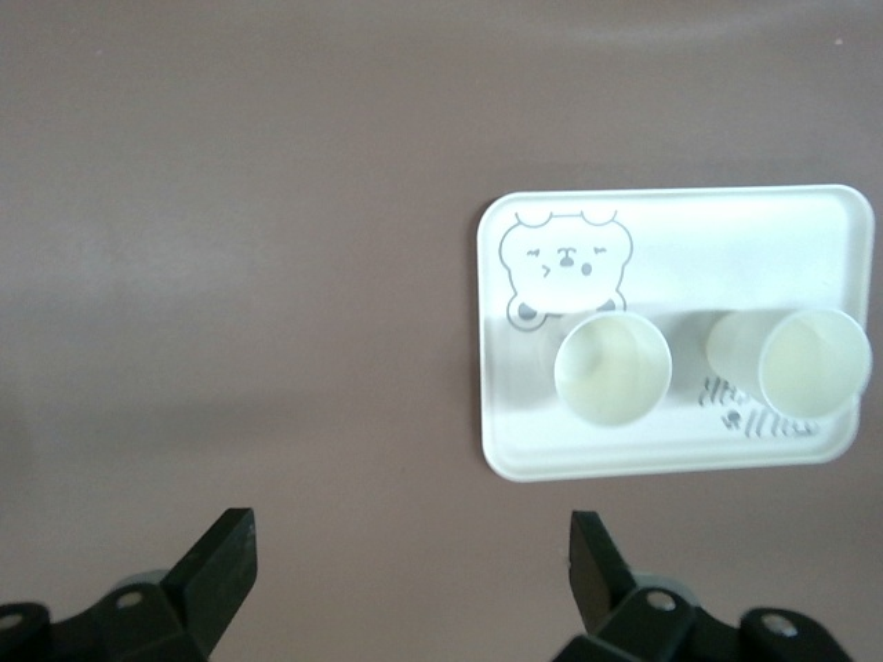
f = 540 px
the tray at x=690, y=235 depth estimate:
0.411 m
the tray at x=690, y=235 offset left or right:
0.199 m right
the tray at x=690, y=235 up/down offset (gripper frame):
0.119 m up
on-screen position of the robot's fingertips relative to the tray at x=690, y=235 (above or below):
below
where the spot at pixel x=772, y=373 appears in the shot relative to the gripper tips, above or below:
above
